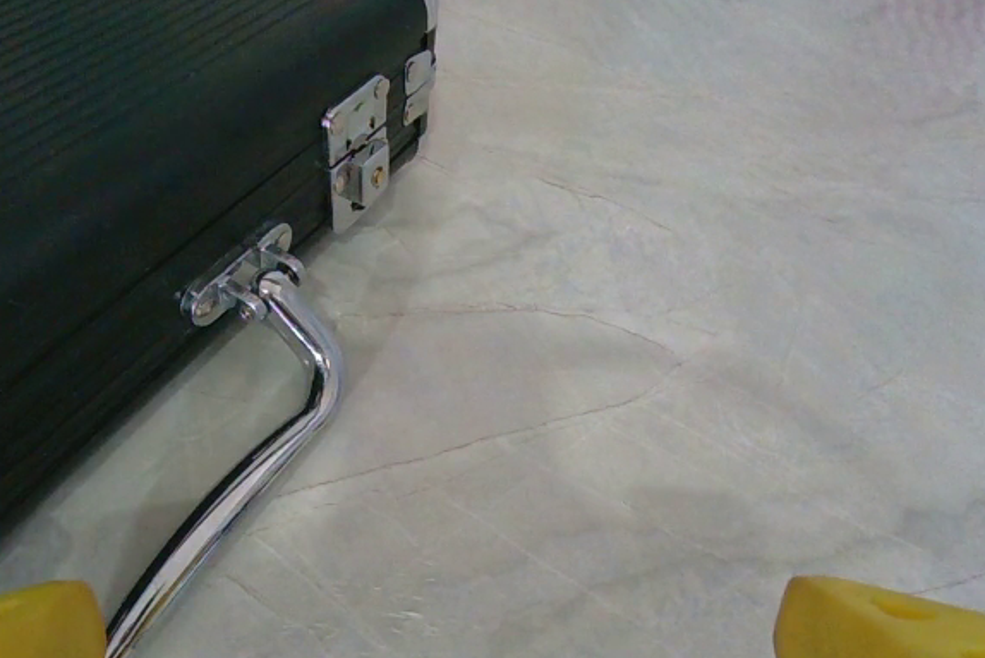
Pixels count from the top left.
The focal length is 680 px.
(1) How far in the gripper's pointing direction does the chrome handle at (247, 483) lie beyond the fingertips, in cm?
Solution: 5.8 cm.
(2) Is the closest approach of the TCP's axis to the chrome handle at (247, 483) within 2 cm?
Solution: No.
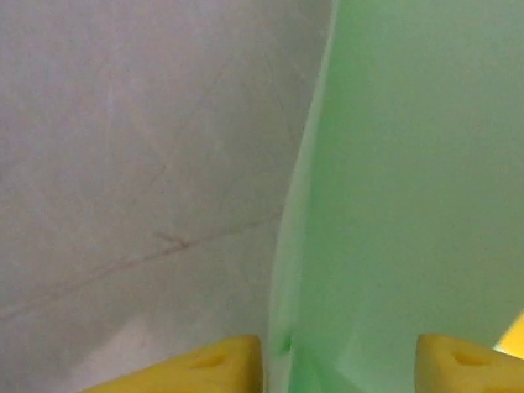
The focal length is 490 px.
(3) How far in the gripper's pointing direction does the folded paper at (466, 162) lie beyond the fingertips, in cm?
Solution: 3.6 cm.
